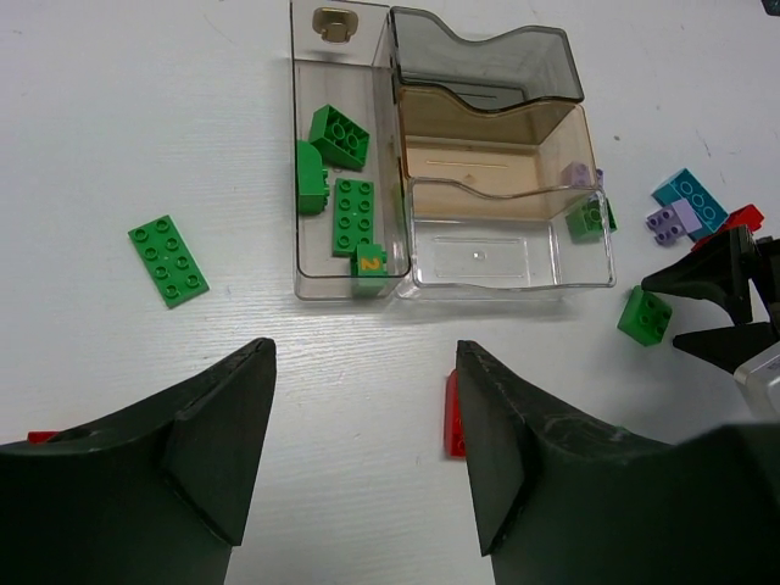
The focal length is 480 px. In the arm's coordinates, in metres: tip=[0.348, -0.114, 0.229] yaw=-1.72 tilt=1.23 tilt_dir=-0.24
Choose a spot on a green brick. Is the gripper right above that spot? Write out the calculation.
Green brick: at (646, 316)
Spot straight below the gripper: (304, 413)
Offset right in the picture ≈ 0.284 m
Offset up in the picture ≈ 0.085 m
Picture right, in the arm's axes = (cos(yaw), sin(yaw)) = (cos(-1.72), sin(-1.72)) = (-0.149, -0.989)
Picture up, in the arm's axes = (-sin(yaw), cos(yaw)) = (0.989, -0.149)
Move = offset right × picture right + offset up × picture up = 0.284 × (-0.149, -0.989) + 0.085 × (0.989, -0.149) = (0.042, -0.294) m
Target = tip + move = (0.348, -0.114) + (0.042, -0.294) = (0.390, -0.408) m
Length of the move = √(0.042² + (-0.294)²) = 0.297 m
Lined up (within 0.02 m)? 0.297 ≥ 0.02, so no
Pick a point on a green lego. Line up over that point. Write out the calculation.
Green lego: at (172, 267)
Spot straight below the gripper: (304, 413)
Offset right in the picture ≈ -0.102 m
Offset up in the picture ≈ 0.100 m
Picture right, in the arm's axes = (cos(yaw), sin(yaw)) = (cos(-1.72), sin(-1.72)) = (-0.149, -0.989)
Picture up, in the arm's axes = (-sin(yaw), cos(yaw)) = (0.989, -0.149)
Move = offset right × picture right + offset up × picture up = -0.102 × (-0.149, -0.989) + 0.100 × (0.989, -0.149) = (0.114, 0.086) m
Target = tip + move = (0.348, -0.114) + (0.114, 0.086) = (0.462, -0.028) m
Length of the move = √(0.114² + 0.086²) = 0.143 m
Lined up to begin with (within 0.02 m)? 0.143 ≥ 0.02, so no
